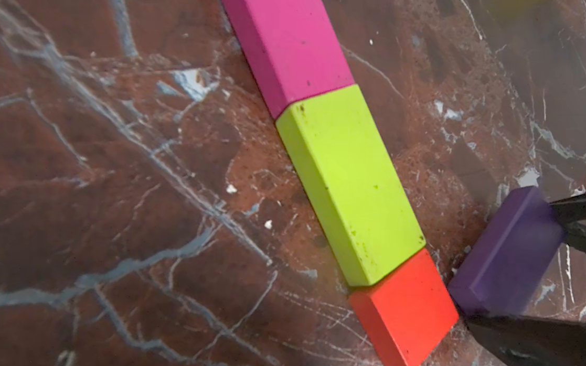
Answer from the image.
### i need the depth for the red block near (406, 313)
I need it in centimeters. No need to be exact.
11

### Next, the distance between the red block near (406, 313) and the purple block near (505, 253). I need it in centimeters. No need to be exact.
6

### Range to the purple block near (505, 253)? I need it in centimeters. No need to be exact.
13

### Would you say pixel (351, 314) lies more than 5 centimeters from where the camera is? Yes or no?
Yes.

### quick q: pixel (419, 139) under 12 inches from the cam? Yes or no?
Yes.

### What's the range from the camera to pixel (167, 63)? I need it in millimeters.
118

